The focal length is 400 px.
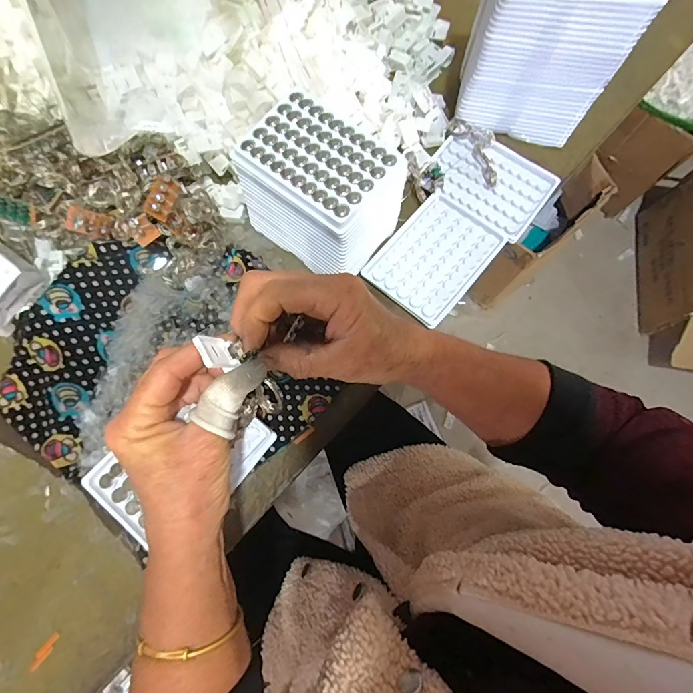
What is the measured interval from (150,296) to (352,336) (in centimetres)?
25.9

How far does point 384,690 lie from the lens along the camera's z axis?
9.56 inches

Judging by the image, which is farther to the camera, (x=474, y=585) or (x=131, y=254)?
(x=131, y=254)

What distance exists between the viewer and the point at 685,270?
0.954m

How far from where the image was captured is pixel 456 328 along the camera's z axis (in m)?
1.130

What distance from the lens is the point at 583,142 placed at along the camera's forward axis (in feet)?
1.553

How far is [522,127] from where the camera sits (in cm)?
44.9

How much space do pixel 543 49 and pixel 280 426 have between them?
16.83 inches

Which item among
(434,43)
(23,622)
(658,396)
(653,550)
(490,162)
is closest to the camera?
(653,550)

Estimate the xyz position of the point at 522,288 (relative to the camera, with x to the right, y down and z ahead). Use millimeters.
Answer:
(507, -168, 1158)

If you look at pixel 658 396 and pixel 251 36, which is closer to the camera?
pixel 251 36

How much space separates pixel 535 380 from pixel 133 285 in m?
0.378

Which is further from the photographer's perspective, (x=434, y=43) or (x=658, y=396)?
(x=658, y=396)

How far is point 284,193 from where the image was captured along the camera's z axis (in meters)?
0.347

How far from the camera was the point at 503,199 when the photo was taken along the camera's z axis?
43.7 cm

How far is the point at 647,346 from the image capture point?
1.115 meters

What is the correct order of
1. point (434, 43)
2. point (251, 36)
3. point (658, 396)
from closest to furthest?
1. point (251, 36)
2. point (434, 43)
3. point (658, 396)

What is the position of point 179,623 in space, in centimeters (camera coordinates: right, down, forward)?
(-9.6, 15.8, 23.0)

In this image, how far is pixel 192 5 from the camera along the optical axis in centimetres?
38.2

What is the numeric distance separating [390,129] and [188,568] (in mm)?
449

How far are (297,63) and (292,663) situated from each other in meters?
0.607

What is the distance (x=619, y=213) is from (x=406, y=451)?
114.7cm

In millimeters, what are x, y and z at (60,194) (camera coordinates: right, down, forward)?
(-263, -140, 370)
